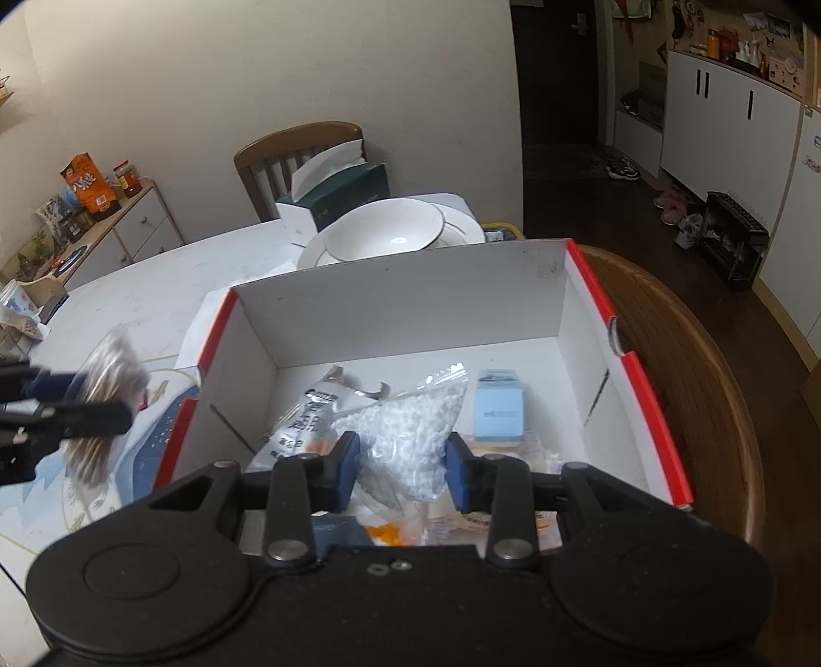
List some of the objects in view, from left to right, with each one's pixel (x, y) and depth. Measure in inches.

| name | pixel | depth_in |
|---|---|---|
| white cabinet | [109, 256] | 34.8 |
| glass jar | [126, 175] | 39.4 |
| white cabinet | [136, 226] | 40.1 |
| white cabinet | [165, 238] | 46.7 |
| wooden chair | [278, 154] | 42.3 |
| green tissue box | [349, 189] | 19.4 |
| white bowl | [390, 226] | 15.1 |
| small blue box | [499, 415] | 8.8 |
| white cardboard box | [535, 309] | 12.5 |
| white cabinet | [641, 142] | 76.1 |
| wooden chair | [703, 405] | 10.2 |

